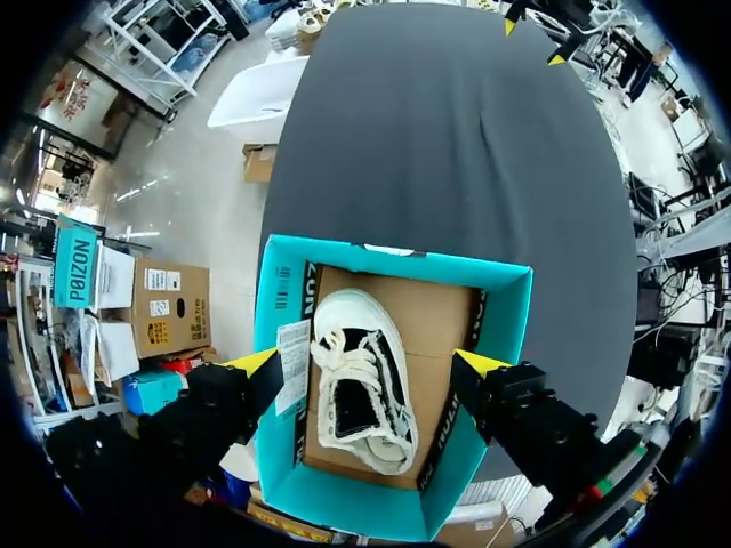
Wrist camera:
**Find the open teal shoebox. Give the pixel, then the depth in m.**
[505, 306], 0.200 metres

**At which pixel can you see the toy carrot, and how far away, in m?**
Toy carrot not found

